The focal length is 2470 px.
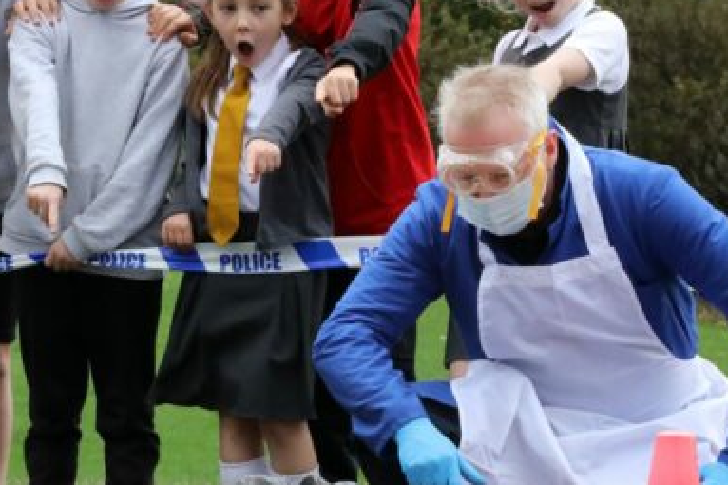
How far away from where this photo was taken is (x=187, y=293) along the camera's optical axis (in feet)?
25.0

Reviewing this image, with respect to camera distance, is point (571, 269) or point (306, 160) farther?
point (306, 160)

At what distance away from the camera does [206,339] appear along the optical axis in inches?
296

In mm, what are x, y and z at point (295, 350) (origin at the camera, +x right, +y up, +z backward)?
(-208, -329, -7499)

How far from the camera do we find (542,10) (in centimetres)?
775

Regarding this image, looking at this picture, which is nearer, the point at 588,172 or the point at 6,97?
the point at 588,172

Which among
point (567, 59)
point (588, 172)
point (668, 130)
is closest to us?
point (588, 172)

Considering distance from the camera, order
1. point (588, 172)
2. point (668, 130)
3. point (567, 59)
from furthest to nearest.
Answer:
point (668, 130) > point (567, 59) > point (588, 172)

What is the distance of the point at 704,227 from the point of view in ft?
20.4

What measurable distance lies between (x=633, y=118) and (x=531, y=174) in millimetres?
19951

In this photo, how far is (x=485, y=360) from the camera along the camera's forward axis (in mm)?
6663

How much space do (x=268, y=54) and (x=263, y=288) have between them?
28.9 inches

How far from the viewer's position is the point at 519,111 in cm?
614

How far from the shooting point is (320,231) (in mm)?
7664

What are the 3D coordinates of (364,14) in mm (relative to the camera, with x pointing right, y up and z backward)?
(-1, 697, -7581)

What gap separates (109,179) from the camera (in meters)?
7.72

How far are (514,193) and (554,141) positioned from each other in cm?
23

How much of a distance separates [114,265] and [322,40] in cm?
96

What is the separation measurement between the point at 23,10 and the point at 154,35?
43 cm

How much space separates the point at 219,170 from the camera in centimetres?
760

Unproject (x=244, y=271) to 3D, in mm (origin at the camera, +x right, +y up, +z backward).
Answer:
(-365, -87, -7531)

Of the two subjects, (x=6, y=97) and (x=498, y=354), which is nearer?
(x=498, y=354)

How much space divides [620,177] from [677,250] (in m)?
0.23
